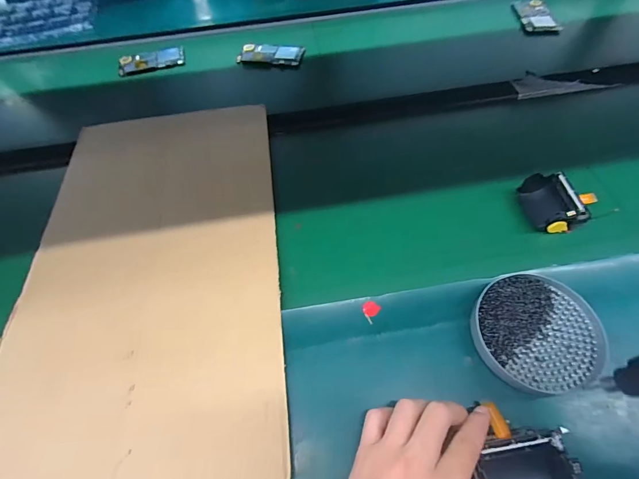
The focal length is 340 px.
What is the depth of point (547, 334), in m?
0.328
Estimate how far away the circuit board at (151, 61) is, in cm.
66.0
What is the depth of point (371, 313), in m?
0.364
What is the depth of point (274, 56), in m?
0.653
